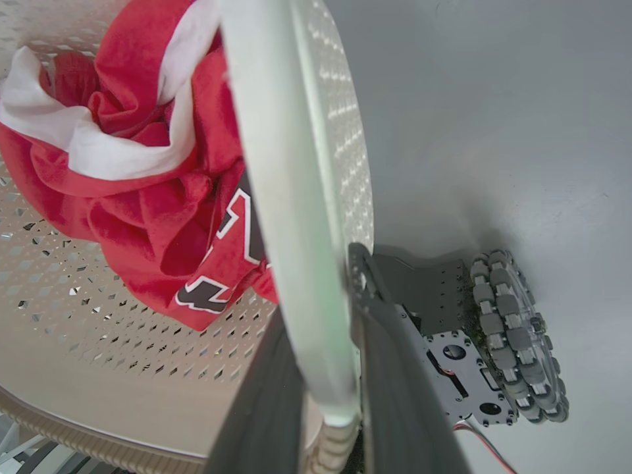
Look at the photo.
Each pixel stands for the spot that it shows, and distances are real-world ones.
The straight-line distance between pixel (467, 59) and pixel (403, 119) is 3.3 inches.
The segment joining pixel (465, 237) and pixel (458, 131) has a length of 5.3 inches.
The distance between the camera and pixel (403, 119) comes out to 14.1 inches.
